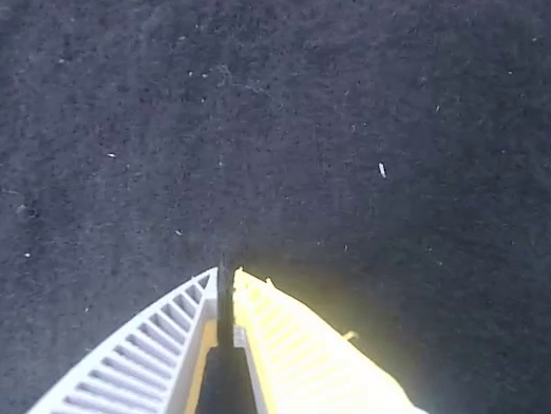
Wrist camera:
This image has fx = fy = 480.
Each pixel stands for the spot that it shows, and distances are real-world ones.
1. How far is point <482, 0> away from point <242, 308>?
roughly 11.3 cm
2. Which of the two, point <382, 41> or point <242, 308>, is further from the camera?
point <382, 41>
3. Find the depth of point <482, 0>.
roughly 14.2 cm
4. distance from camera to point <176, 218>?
roughly 13.5 cm
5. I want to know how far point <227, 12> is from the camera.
roughly 13.9 cm
